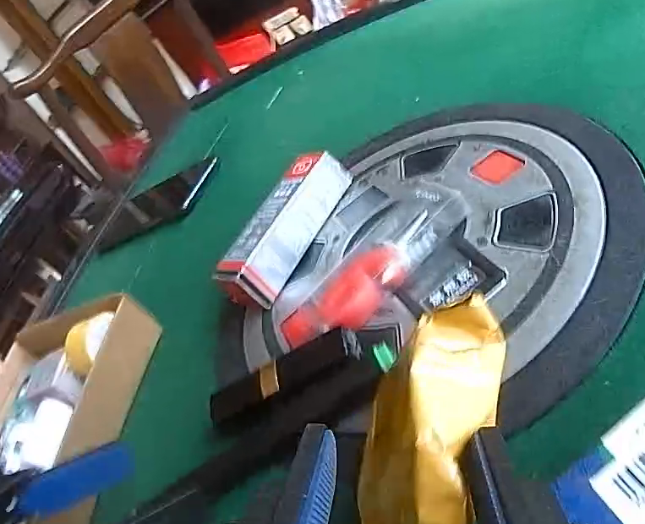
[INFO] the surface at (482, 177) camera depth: 24.9 cm
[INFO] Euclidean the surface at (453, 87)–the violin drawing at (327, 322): Not in frame
